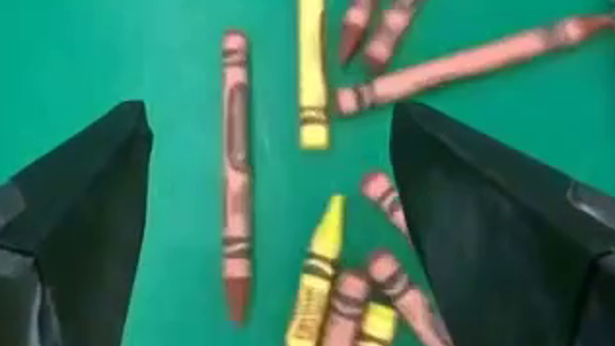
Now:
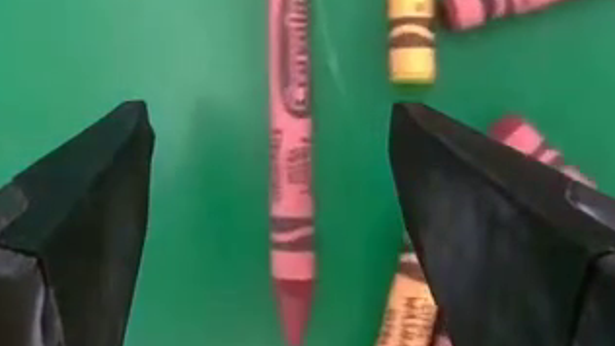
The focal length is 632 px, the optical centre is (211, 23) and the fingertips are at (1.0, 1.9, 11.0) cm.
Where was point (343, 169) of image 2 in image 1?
[268, 207]
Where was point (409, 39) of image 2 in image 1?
[312, 120]
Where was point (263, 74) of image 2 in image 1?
[218, 145]
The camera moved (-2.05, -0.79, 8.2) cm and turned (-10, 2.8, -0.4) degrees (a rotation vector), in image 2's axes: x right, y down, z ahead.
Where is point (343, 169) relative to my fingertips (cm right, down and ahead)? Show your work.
Match in image 1: (268, 207)
Lens distortion: small
Corrected for the turn = (268, 207) rotated by (10, -2.8, 0.4) degrees = (235, 92)
Disparity in x = 235 − 343 = -108 px
Pixels from centre = 235 − 211 = 24 px
Depth = (focal length × move right − pixels from centre × move ahead) / disparity = (632 × (-2.05) − 24 × 8.2) / (-108) = (-1295.6 − 196.8) / (-108) = -1492.4 / (-108) = 13.8 cm
Right of the camera = (x − centre x) × depth / focal length = (343 − 211) × 13.8 / 632 = 2.9 cm
Down from the camera = (y − centre y) × depth / focal length = (169 − 23) × 13.8 / 632 = 3.2 cm
Offset = (right, down, depth) − fingertips = (2.9, 3.2, 13.8) − (1.0, 1.9, 11.0) = (1.9, 1.3, 2.8) cm
If I closed now, would that point be between the fingertips? no
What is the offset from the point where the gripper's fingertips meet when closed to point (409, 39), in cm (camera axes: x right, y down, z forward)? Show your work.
Match in image 1: (312, 120)
Lens distortion: small
Corrected for the turn = (312, 120) rotated by (10, -2.8, 0.4) degrees = (279, 9)
Disparity in x = 279 − 409 = -130 px
Pixels from centre = 279 − 211 = 68 px
Depth = (focal length × move right − pixels from centre × move ahead) / disparity = (632 × (-2.05) − 68 × 8.2) / (-130) = (-1295.6 − 557.6) / (-130) = -1853.2 / (-130) = 14.3 cm
Right of the camera = (x − centre x) × depth / focal length = (409 − 211) × 14.3 / 632 = 4.5 cm
Down from the camera = (y − centre y) × depth / focal length = (39 − 23) × 14.3 / 632 = 0.4 cm
Offset = (right, down, depth) − fingertips = (4.5, 0.4, 14.3) − (1.0, 1.9, 11.0) = (3.5, -1.5, 3.3) cm
If I closed now, would that point be between the fingertips? no
